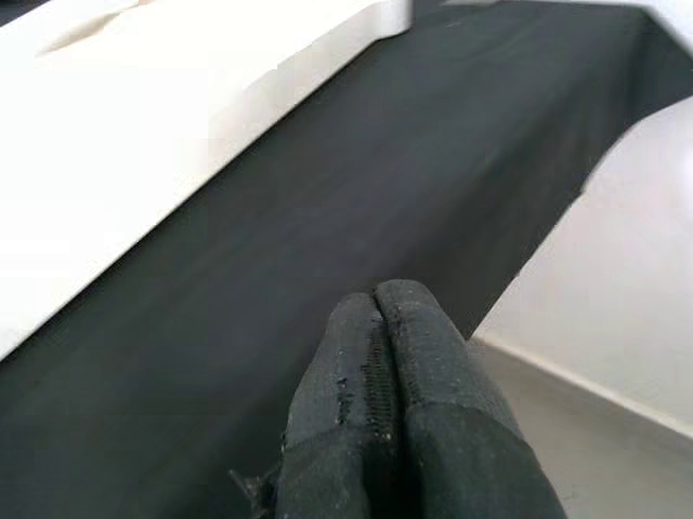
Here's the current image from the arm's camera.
The spot at pixel <328, 56> — depth?
A) 54.5 cm
B) 94.6 cm
C) 164.2 cm
D) 31.4 cm
Answer: D) 31.4 cm
The spot at pixel <518, 79> — depth?
A) 56.5 cm
B) 15.7 cm
C) 29.8 cm
D) 8.3 cm
Answer: C) 29.8 cm
The spot at pixel <576, 98> — depth?
A) 47.2 cm
B) 29.8 cm
Answer: B) 29.8 cm
